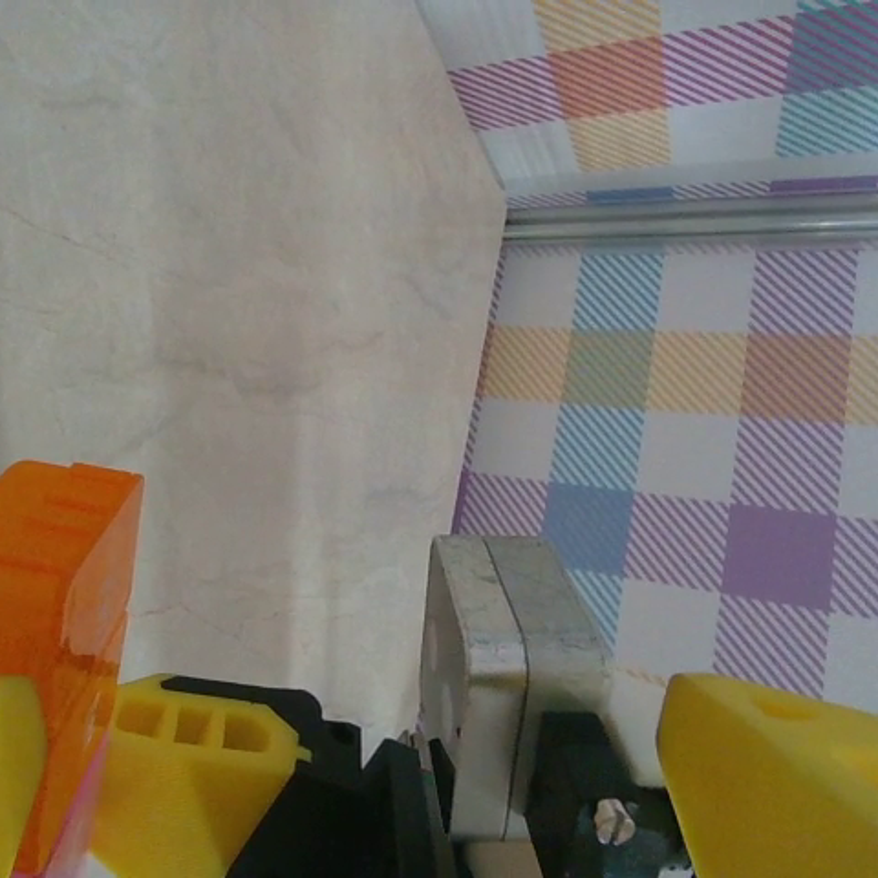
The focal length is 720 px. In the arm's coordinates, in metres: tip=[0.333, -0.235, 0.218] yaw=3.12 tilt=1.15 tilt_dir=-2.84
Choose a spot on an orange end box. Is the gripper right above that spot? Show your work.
Orange end box: pixel (32, 567)
Where the gripper would land: (95, 649)
Error right in the picture ≈ -0.011 m
Error up in the picture ≈ 0.017 m
Picture right, in the arm's axes = (cos(yaw), sin(yaw)) = (cos(3.12), sin(3.12)) = (-1.000, 0.022)
Picture up, in the arm's axes = (-sin(yaw), cos(yaw)) = (-0.022, -1.000)
Move = error right · picture right + error up · picture up = -0.011 · (-1.000, 0.022) + 0.017 · (-0.022, -1.000) = (0.011, -0.017) m
Target = tip + move = (0.333, -0.235) + (0.011, -0.017) = (0.344, -0.252) m
Length of the move = √(0.011² + (-0.017)²) = 0.02025 m
Lined up (within 0.02 m)? 0.02025 ≥ 0.02, so no
